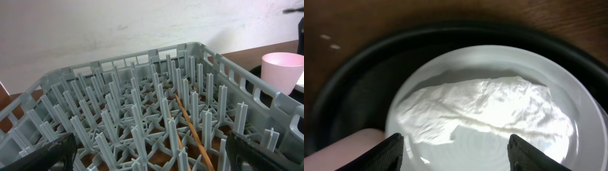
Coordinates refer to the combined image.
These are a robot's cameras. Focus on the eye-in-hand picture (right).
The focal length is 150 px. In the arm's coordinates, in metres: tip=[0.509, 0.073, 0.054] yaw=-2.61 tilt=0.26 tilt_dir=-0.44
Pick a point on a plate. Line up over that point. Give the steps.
Plate: at (503, 149)
Going straight down, the gripper lands at: (461, 115)
Error right in the picture ≈ 0.042 m
Error up in the picture ≈ -0.043 m
Picture right, in the arm's axes = (cos(yaw), sin(yaw)) = (cos(-2.61), sin(-2.61)) = (-0.862, -0.507)
Picture up, in the arm's axes = (-sin(yaw), cos(yaw)) = (0.507, -0.862)
Move = error right · picture right + error up · picture up = 0.042 · (-0.862, -0.507) + (-0.043) · (0.507, -0.862) = (-0.058, 0.016) m
New position = tip + move = (0.509, 0.073) + (-0.058, 0.016) = (0.451, 0.089) m
Distance to move = √((-0.058)² + 0.016²) = 0.060 m
Already lined up (within 0.02 m)? 0.060 ≥ 0.02, so no
